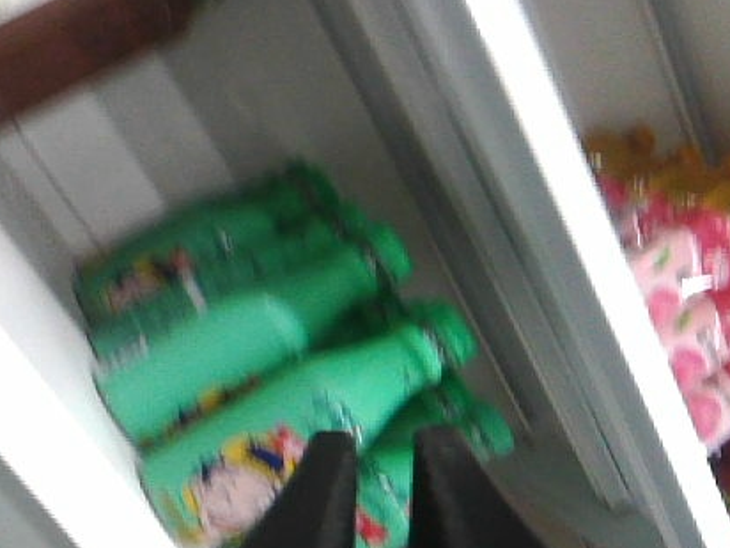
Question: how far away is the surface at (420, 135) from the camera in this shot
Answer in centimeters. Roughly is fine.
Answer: 67 centimeters

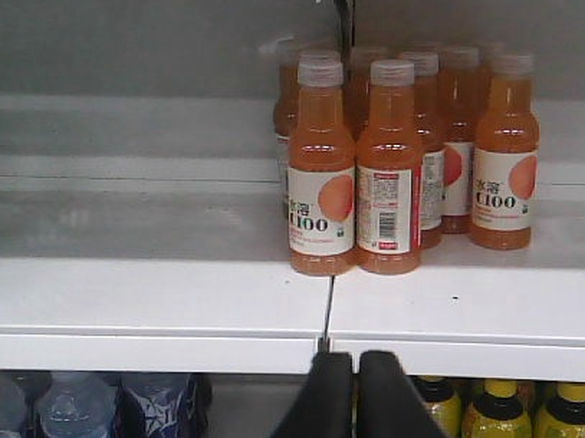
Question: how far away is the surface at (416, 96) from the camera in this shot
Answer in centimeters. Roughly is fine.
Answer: 65 centimeters

